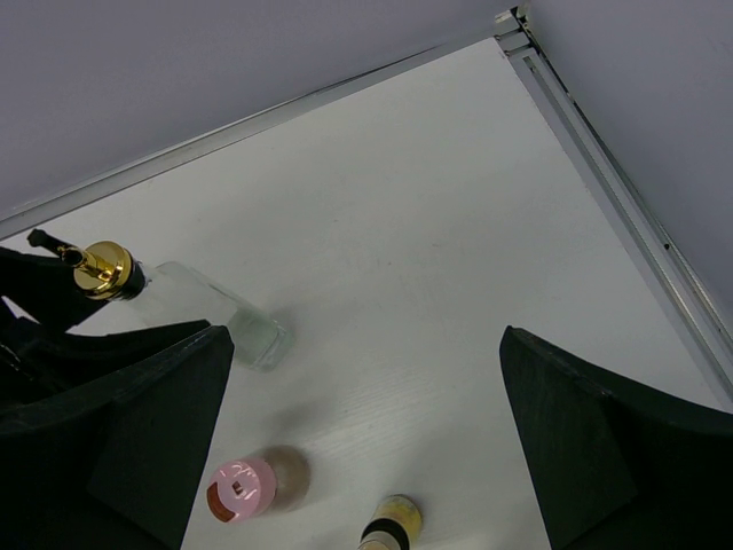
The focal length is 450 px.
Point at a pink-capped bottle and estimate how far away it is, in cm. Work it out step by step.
Location: (268, 481)
Opposite edges: (251, 455), (265, 514)
Apparent span = √((265 - 251)² + (514 - 455)²) = 61 px
True span ≈ 4.9 cm
Distance = focal length · true span / apparent span = 450 · 4.9 / 61 = 36.1 cm
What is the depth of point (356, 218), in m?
0.532
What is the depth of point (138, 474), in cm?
9.3
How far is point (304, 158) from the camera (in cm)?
57.1
